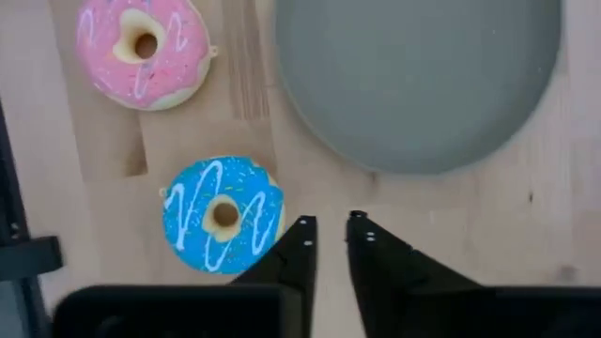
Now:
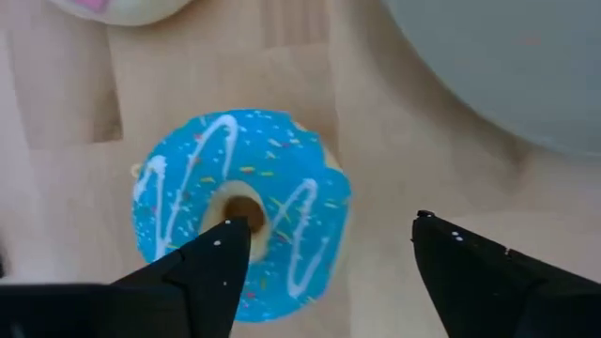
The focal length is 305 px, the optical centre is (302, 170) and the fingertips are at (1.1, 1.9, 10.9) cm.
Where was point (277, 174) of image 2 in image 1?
[245, 189]
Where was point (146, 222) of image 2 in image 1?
[173, 220]
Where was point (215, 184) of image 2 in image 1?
[211, 197]
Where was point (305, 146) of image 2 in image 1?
[258, 175]
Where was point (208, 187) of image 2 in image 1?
[208, 198]
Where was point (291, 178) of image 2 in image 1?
[252, 191]
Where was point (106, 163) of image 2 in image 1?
[136, 188]
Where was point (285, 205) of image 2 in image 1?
[248, 206]
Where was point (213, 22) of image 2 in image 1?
[203, 106]
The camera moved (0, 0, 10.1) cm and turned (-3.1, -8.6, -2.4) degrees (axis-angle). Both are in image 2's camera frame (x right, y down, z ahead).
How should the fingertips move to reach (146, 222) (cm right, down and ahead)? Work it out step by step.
Match in image 1: (173, 220)
Lens distortion: small
With the camera's turn undone = (173, 220) rotated by (3.1, 8.6, 2.4) degrees = (223, 197)
Shift in x = 223 - 146 = 77 px
Pixels from centre = 223 - 302 = -79 px
Depth = (focal length · move right - pixels from centre · move ahead) / shift = (305 · 0 - (-79) · 10.1) / 77 = (0 - (-797.9)) / 77 = 797.9 / 77 = 10.4 cm
Right of the camera = (x - centre x) · depth / focal length = (146 - 302) · 10.4 / 305 = -5.3 cm
Down from the camera = (y - centre y) · depth / focal length = (222 - 170) · 10.4 / 305 = 1.8 cm
From the fingertips = (right, down, depth) - fingertips = (-5.3, 1.8, 10.4) - (1.1, 1.9, 10.9) = (-6.4, -0.1, -0.5) cm
Between the fingers? no
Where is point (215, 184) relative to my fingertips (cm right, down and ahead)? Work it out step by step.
Match in image 1: (211, 197)
Lens distortion: small
With the camera's turn undone = (211, 197) rotated by (3.1, 8.6, 2.4) degrees = (259, 177)
Shift in x = 259 - 215 = 44 px
Pixels from centre = 259 - 302 = -43 px
Depth = (focal length · move right - pixels from centre · move ahead) / shift = (305 · 0 - (-43) · 10.1) / 44 = (0 - (-434.3)) / 44 = 434.3 / 44 = 9.9 cm
Right of the camera = (x - centre x) · depth / focal length = (215 - 302) · 9.9 / 305 = -2.8 cm
Down from the camera = (y - centre y) · depth / focal length = (184 - 170) · 9.9 / 305 = 0.5 cm
From the fingertips = (right, down, depth) - fingertips = (-2.8, 0.5, 9.9) - (1.1, 1.9, 10.9) = (-3.9, -1.4, -1.0) cm
Between the fingers? maybe
